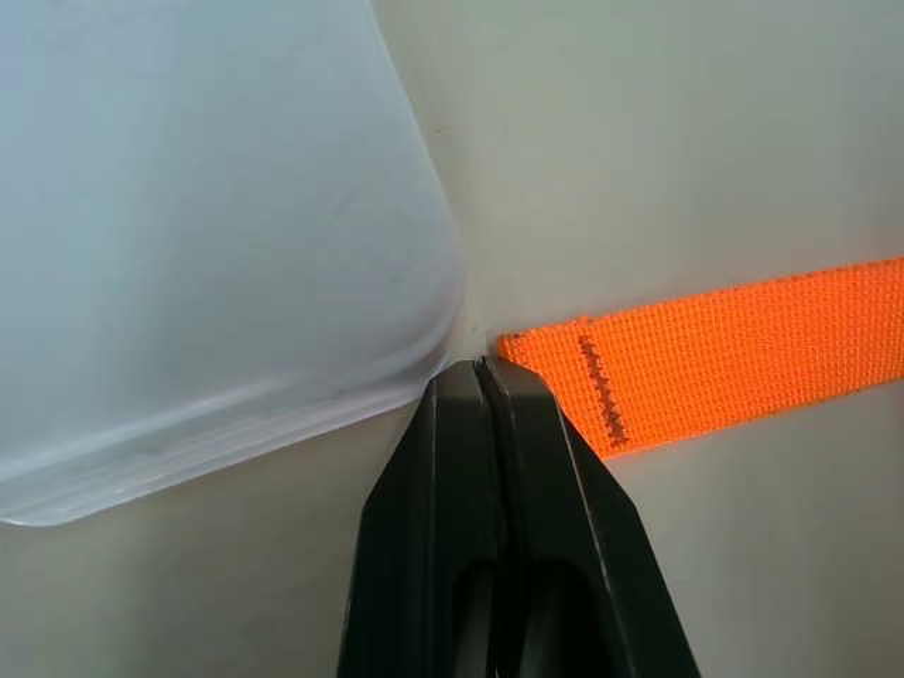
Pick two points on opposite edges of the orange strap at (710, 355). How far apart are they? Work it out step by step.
True span ≈ 2.6 cm
Opposite edges: (698, 294), (725, 428)
Span in pixels = √((725 − 698)² + (428 − 294)²) = 137 px
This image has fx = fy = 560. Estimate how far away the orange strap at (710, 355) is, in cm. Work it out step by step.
Depth = focal length × true span / span in pixels = 560 × 2.6 / 137 = 10.6 cm
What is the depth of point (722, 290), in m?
0.107
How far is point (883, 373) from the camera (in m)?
0.108
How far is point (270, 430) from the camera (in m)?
0.085
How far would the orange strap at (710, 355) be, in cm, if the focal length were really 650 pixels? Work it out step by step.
Depth = focal length × true span / span in pixels = 650 × 2.6 / 137 = 12.3 cm
